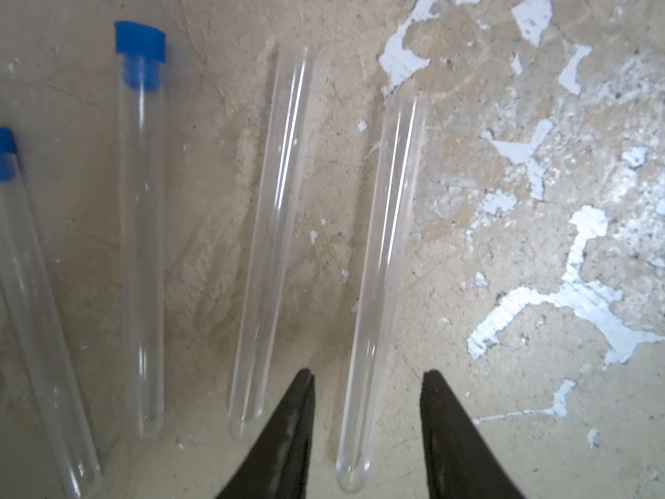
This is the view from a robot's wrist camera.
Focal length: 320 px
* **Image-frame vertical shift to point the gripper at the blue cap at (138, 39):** up
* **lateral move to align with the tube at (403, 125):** 0.013 m right
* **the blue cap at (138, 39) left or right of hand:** left
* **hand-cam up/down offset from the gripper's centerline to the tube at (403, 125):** 0.059 m up
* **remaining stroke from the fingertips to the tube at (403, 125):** 0.062 m
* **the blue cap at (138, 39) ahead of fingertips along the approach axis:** 0.068 m
